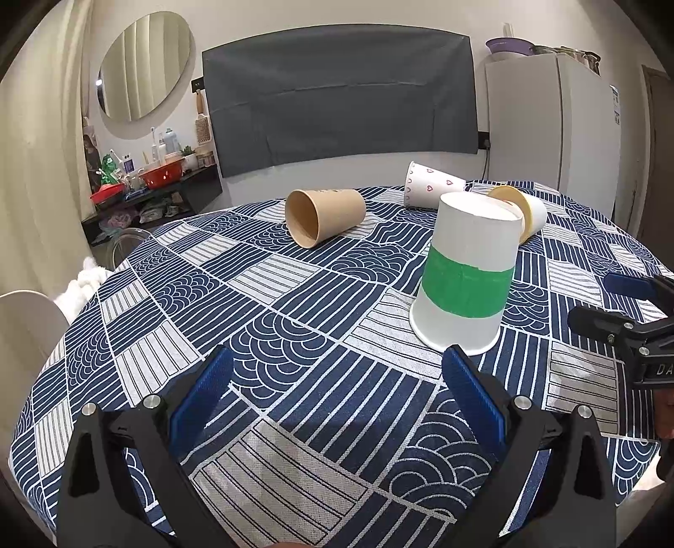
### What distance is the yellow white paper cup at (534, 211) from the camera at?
Around 23.2 cm.

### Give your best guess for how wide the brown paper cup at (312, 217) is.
Around 5.7 cm.

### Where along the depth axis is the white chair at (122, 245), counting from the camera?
Around 69.6 cm.

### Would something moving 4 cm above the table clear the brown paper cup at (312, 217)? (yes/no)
No.

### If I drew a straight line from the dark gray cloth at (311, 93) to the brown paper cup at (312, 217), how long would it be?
Around 81.5 cm.

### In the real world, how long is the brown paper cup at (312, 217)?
Around 9.9 cm.

